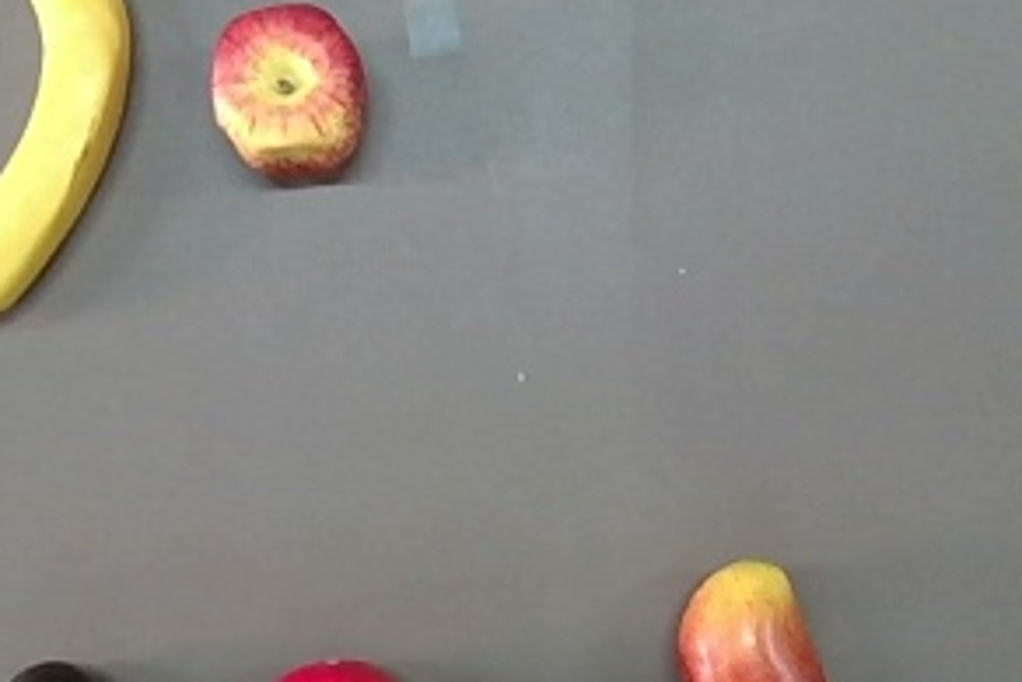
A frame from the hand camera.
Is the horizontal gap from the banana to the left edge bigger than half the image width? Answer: no
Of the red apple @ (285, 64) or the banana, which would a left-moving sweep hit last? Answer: the banana
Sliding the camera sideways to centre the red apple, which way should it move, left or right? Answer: left
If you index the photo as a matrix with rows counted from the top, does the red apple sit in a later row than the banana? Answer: no
